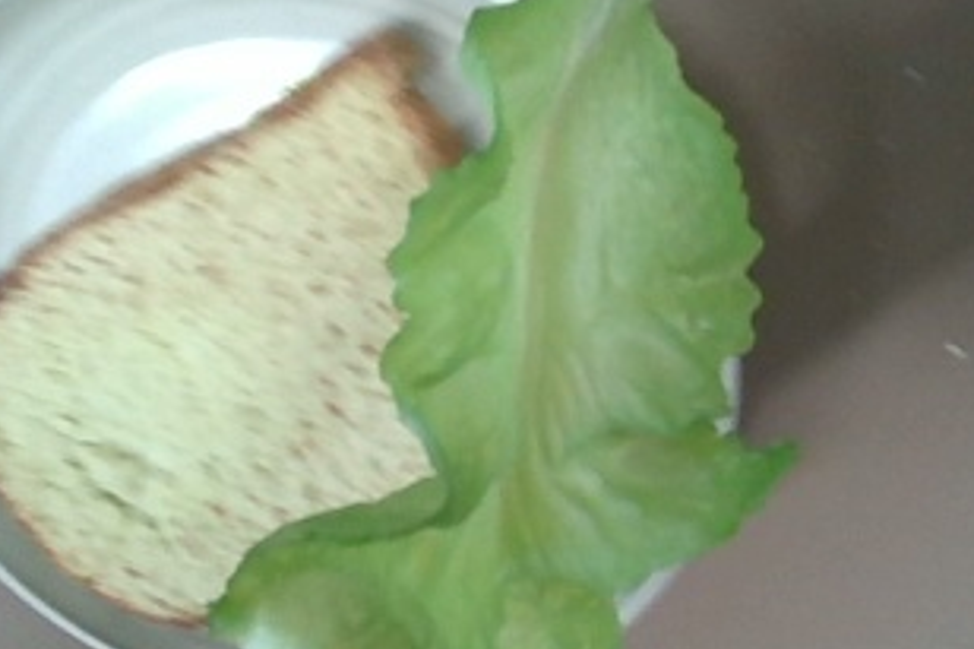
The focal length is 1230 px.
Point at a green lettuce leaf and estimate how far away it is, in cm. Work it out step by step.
Position in the image: (580, 299)
Edge pixels: (402, 321), (770, 483)
Apparent size = sqrt((770 - 402)^2 + (483 - 321)^2) = 402 px
True size ≈ 4.9 cm
Distance = focal length * true size / apparent size = 1230 * 4.9 / 402 = 15.0 cm
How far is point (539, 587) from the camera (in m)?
0.149
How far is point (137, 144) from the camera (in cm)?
26.9
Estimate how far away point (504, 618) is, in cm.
15.0
